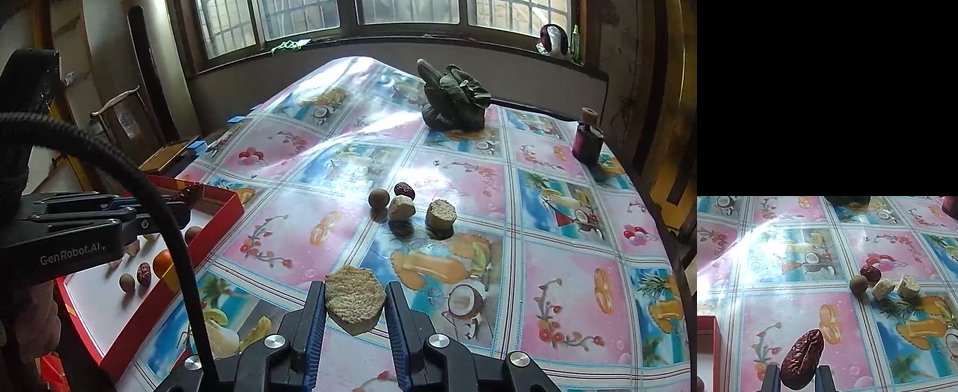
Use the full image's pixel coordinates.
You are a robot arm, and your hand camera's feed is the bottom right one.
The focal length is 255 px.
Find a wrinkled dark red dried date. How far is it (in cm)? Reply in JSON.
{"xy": [802, 359], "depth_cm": 12.1}
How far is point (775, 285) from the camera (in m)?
0.316
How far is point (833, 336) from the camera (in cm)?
26.9
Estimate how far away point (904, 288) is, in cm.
30.0
